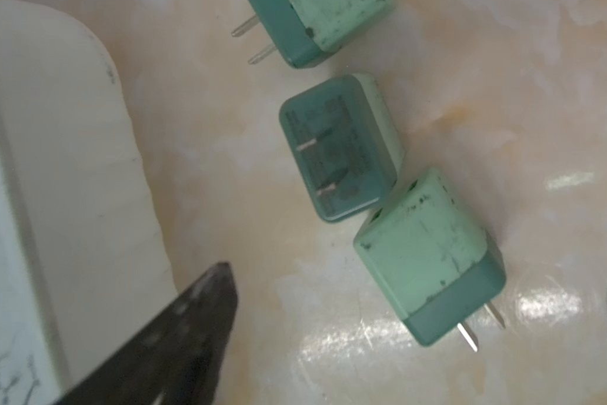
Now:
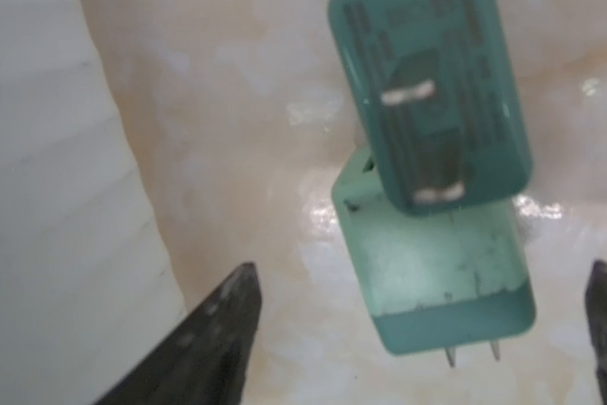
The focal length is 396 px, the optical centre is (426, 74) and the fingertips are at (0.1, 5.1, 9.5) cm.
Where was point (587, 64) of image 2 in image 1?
[447, 120]
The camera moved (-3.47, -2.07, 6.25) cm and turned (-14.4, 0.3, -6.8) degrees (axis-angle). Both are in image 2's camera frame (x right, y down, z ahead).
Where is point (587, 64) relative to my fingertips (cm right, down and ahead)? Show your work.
Match in image 1: (447, 120)
Lens distortion: small
Corrected for the turn = (447, 120) rotated by (14.4, -0.3, 6.8) degrees = (445, 22)
Shift in x = 445 - 587 = -142 px
Pixels from centre = 445 - 426 = 19 px
Depth = (focal length * move right - pixels from centre * move ahead) / shift = (396 * (-3.47) - 19 * 6.25) / (-142) = (-1374.12 - 118.75) / (-142) = -1492.87 / (-142) = 10.5 cm
Right of the camera = (x - centre x) * depth / focal length = (587 - 426) * 10.5 / 396 = 4.3 cm
Down from the camera = (y - centre y) * depth / focal length = (64 - 74) * 10.5 / 396 = -0.3 cm
Offset = (right, down, depth) - fingertips = (4.3, -0.3, 10.5) - (0.1, 5.1, 9.5) = (4.2, -5.4, 1.0) cm
Between the fingers? no
